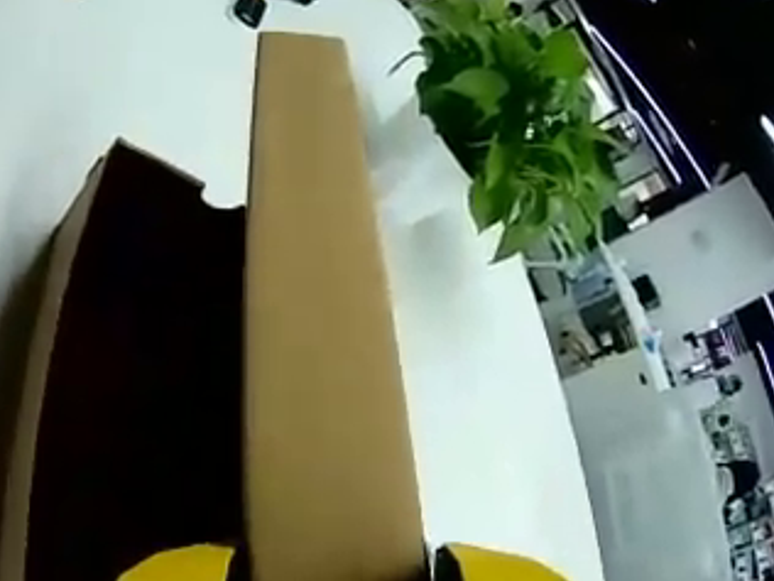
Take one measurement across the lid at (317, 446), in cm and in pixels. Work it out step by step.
Real size ≈ 3.9 cm
Opposite edges: (244, 453), (412, 437)
Size in pixels = √((412 - 244)² + (453 - 437)²) = 169 px
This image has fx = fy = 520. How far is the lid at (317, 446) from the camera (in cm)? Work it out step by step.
Depth = focal length · real size / size in pixels = 520 · 3.9 / 169 = 12.0 cm
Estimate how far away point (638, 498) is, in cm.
81.4
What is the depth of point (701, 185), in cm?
398.8
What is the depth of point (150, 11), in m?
0.492
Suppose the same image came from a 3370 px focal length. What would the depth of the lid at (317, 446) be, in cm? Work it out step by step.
Depth = focal length · real size / size in pixels = 3370 · 3.9 / 169 = 77.8 cm
